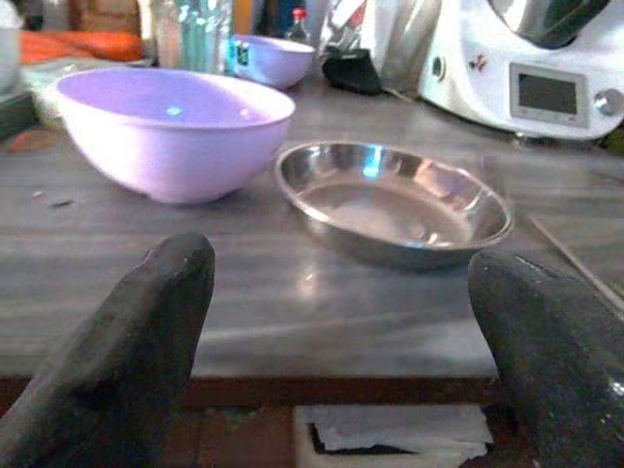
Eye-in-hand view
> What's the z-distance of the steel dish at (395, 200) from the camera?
294 millimetres or so.
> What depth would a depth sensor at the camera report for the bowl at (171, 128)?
Around 185 millimetres.
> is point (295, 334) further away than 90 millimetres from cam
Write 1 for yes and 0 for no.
1
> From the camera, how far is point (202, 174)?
The depth is 209 millimetres.
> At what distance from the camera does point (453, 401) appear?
The depth is 175 millimetres.
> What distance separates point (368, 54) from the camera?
I'd say 650 millimetres.
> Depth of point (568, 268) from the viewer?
Approximately 260 millimetres.
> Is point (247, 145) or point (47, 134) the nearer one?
I'd say point (247, 145).
